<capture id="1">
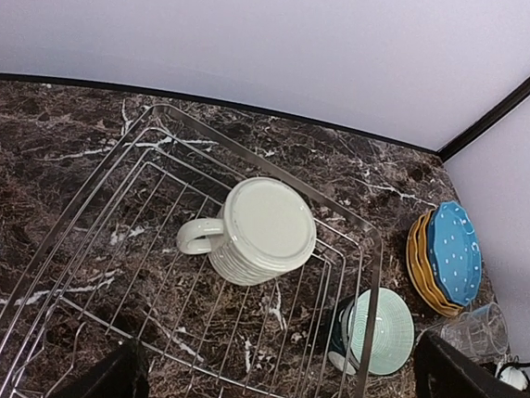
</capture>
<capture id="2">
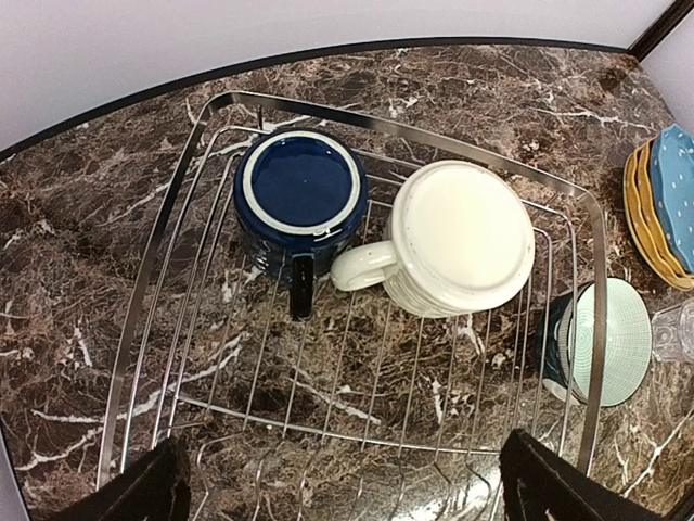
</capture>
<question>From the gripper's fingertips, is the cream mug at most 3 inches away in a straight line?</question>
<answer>No.</answer>
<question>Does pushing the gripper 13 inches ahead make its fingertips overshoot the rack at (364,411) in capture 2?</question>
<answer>Yes.</answer>
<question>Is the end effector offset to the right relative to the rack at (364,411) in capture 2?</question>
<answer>No.</answer>
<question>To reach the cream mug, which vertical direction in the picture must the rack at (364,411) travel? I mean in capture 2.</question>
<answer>up</answer>
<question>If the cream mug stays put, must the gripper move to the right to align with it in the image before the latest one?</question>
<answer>No.</answer>
